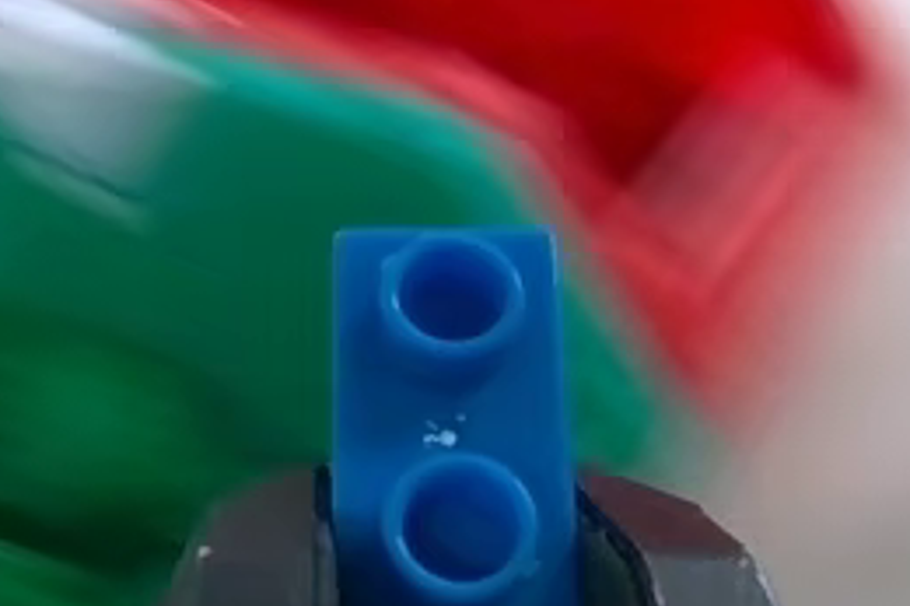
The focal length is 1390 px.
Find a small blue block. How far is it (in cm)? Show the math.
Position in the image: (446, 453)
Opposite edges: (334, 455), (572, 455)
Span in pixels = 572 - 334 = 238 px
Actual span: about 1.5 cm
Depth = focal length * actual span / span in pixels = 1390 * 1.5 / 238 = 8.8 cm
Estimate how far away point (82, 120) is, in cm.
23.8
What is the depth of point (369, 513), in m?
0.087
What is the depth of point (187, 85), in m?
0.222
